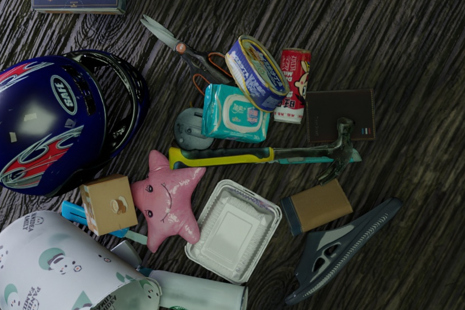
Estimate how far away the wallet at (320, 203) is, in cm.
91.5
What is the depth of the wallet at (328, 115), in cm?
93.4
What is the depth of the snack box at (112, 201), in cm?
95.6
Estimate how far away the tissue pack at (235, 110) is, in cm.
91.8
